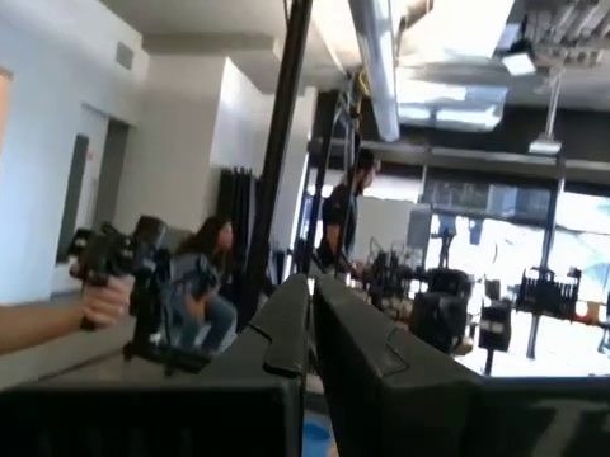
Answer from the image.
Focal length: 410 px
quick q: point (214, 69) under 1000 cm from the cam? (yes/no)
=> yes
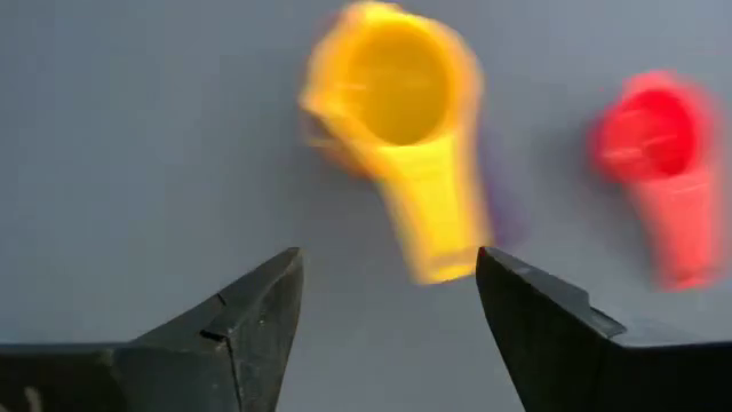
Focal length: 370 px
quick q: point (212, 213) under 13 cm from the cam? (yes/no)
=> no
